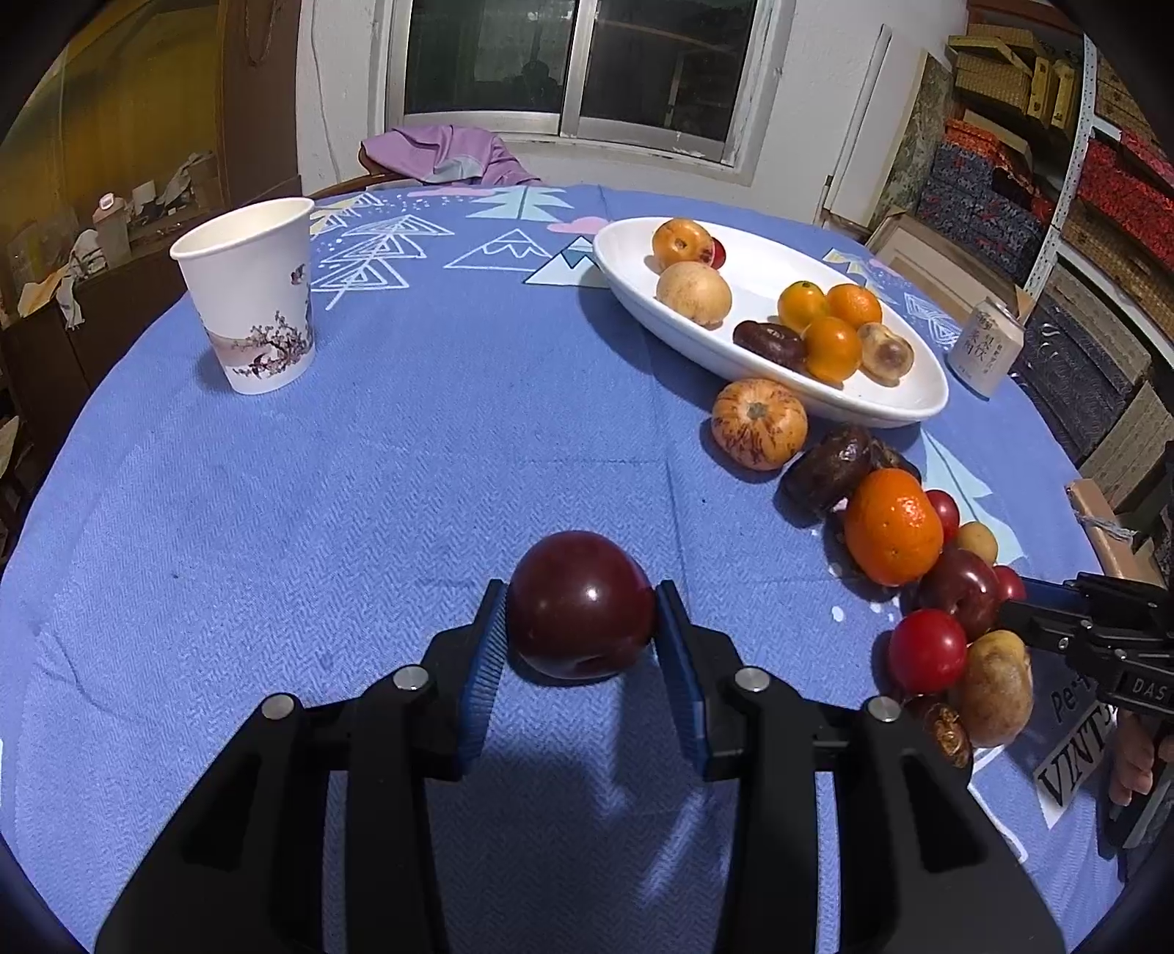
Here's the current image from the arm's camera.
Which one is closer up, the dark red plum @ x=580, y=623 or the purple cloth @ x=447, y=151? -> dark red plum
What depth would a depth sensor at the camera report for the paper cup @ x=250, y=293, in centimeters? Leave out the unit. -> 14.2
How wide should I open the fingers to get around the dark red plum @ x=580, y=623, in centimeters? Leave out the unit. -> 3.7
